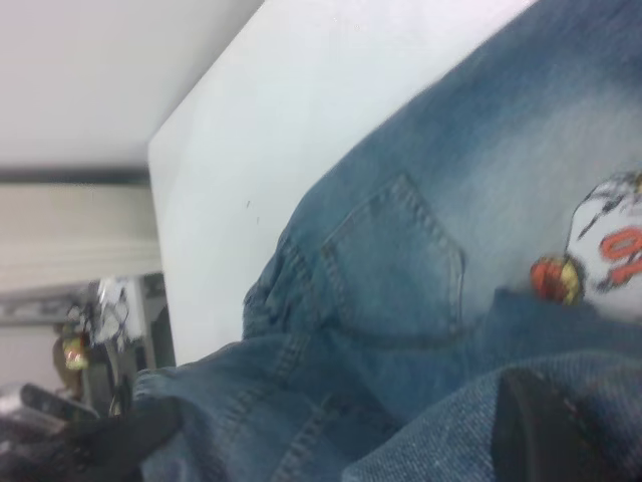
<question>How big is the depth gap between the spot at pixel (86, 356) and the spot at pixel (159, 131)? Use centimetres.</question>
<answer>118.9</answer>
<question>Depth to the spot at pixel (285, 35), please. Use centimetres.</question>
<answer>51.6</answer>
<question>How far is the spot at pixel (142, 142) to the spot at pixel (16, 33)? Use centimetres.</question>
<answer>32.1</answer>
<question>how far away is the spot at pixel (16, 33) from the camera in this shot
Use centimetres.</question>
<answer>57.2</answer>
